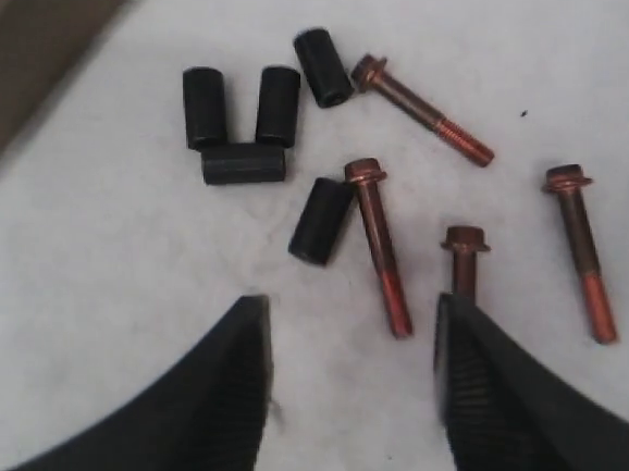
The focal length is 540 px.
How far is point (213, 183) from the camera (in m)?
0.213
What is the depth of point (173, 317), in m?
0.214
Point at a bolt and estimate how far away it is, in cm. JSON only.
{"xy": [364, 172], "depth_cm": 21.3}
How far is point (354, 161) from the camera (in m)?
0.217
